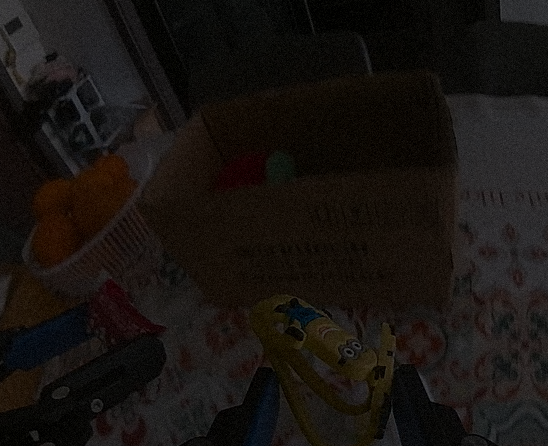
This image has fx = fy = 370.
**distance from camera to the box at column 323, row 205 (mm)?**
Roughly 232 mm from the viewpoint.

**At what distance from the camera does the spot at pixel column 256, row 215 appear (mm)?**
I'd say 254 mm.

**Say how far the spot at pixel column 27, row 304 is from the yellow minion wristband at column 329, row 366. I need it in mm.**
That's roughly 478 mm.

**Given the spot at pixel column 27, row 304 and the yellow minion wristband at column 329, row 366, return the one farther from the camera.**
The spot at pixel column 27, row 304 is more distant.

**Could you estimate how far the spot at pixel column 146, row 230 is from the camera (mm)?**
Looks like 499 mm.

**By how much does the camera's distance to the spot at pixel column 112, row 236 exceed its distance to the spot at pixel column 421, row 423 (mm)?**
Close to 378 mm.

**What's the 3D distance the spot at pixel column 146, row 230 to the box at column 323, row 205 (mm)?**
About 341 mm apart.

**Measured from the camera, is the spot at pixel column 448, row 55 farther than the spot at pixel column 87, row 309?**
yes

